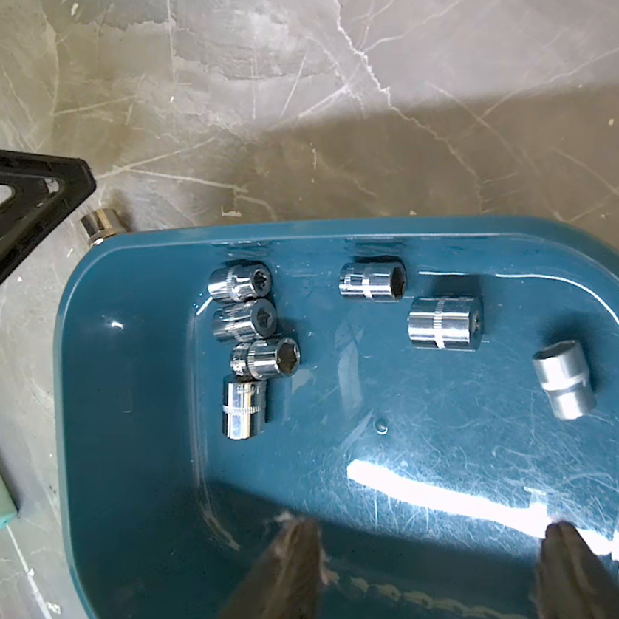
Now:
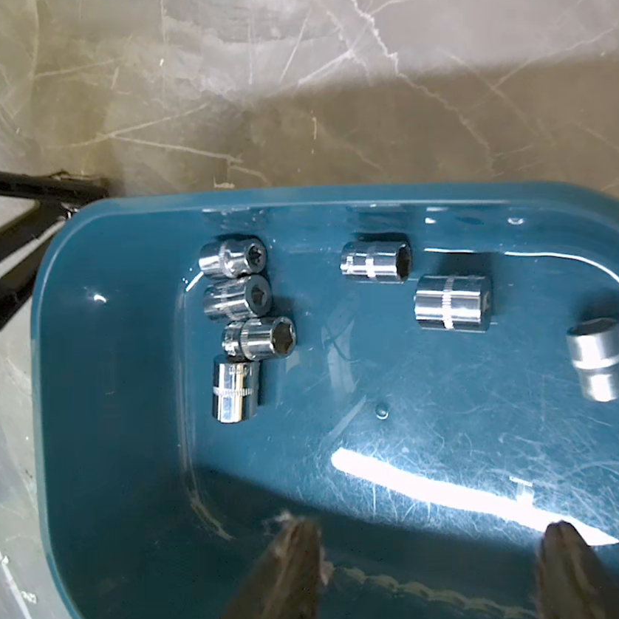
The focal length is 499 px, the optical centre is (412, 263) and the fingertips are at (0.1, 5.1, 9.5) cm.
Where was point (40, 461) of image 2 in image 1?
[62, 476]
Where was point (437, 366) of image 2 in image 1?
[432, 383]
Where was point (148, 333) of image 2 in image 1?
[162, 355]
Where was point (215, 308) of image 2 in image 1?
[223, 330]
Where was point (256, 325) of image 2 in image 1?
[262, 346]
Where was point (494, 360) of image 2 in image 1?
[486, 377]
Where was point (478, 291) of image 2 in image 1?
[467, 312]
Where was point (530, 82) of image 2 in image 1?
[513, 113]
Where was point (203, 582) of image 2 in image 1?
[216, 591]
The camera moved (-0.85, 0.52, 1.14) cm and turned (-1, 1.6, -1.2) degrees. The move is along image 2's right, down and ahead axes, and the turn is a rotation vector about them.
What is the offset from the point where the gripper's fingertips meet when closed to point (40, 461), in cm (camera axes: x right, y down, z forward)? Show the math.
Same point in image 1: (62, 476)
Lens distortion: small
Corrected for the turn = (62, 476) rotated by (1, -1.6, 1.2) degrees = (39, 462)
Disparity in x = 39 - 40 = -1 px, too small to triangulate
Estimated depth ≈ 19.7 cm
Right of the camera ≈ -14.8 cm
Down from the camera ≈ 7.3 cm
Offset = (right, down, depth) - fingertips = (-14.8, 7.3, 19.7) - (0.1, 5.1, 9.5) = (-14.9, 2.2, 10.2) cm
Between the fingers? no
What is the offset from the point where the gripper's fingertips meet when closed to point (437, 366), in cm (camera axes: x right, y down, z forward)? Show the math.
Same point in image 1: (432, 383)
Lens distortion: small
Corrected for the turn = (432, 383) rotated by (1, -1.6, 1.2) degrees = (416, 374)
Disparity in x = 416 - 437 = -21 px
Pixels from centre = 416 - 412 = 4 px
Depth = (focal length * move right - pixels from centre * move ahead) / disparity = (499 * (-0.85) - 4 * 1.14) / (-21) = (-424.15 - 4.56) / (-21) = -428.71 / (-21) = 20.4 cm
Right of the camera ≈ 1.0 cm
Down from the camera ≈ 3.9 cm
Offset = (right, down, depth) - fingertips = (1.0, 3.9, 20.4) - (0.1, 5.1, 9.5) = (0.9, -1.2, 10.9) cm
Between the fingers? no
